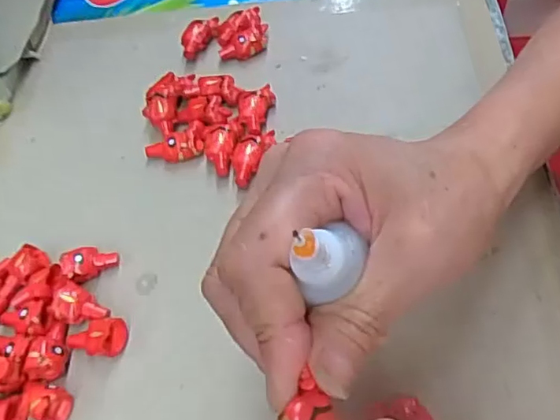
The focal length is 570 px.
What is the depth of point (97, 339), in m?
0.26
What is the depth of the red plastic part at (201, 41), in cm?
38.3
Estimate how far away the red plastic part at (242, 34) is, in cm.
38.0
